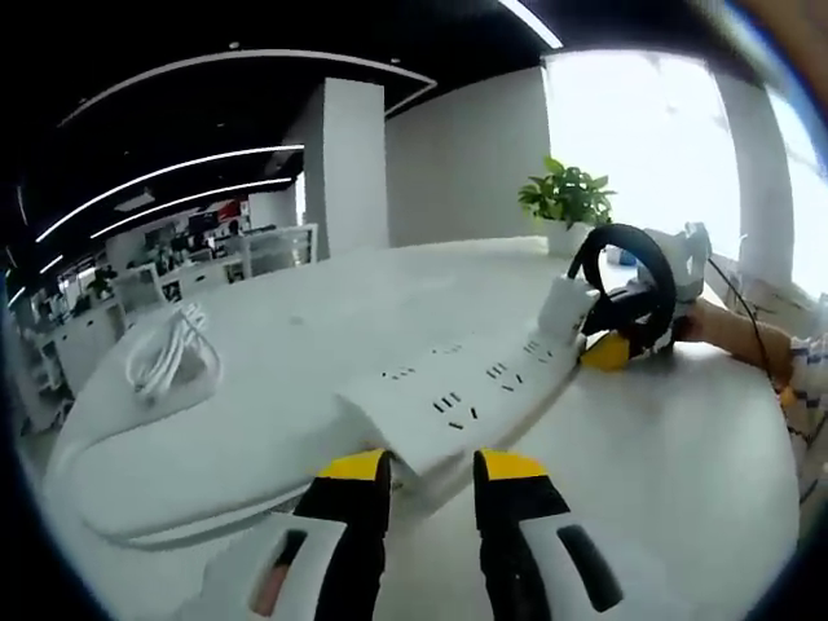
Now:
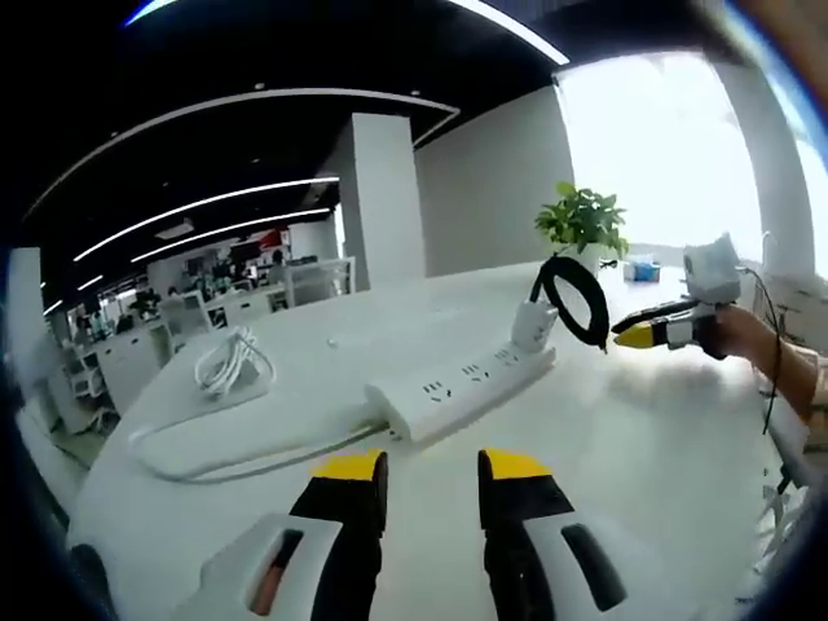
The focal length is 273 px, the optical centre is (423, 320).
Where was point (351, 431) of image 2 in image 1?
hidden
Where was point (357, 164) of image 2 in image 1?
[325, 132]
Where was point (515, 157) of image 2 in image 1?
[491, 133]
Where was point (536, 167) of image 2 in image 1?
[512, 145]
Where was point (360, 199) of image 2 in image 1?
[324, 169]
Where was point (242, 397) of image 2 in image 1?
[184, 401]
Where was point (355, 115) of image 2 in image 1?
[327, 80]
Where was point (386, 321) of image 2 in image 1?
[361, 294]
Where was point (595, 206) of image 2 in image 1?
[583, 186]
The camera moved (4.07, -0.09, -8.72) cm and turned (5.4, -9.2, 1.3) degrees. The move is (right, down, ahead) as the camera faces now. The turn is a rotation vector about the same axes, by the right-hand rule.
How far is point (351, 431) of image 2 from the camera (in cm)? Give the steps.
In image 1: hidden, so can't triangulate
Depth ~ 21.1 cm
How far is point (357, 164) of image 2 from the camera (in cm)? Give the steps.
In image 1: (325, 132)
Lens distortion: too large to triangulate
Depth ~ 223.1 cm
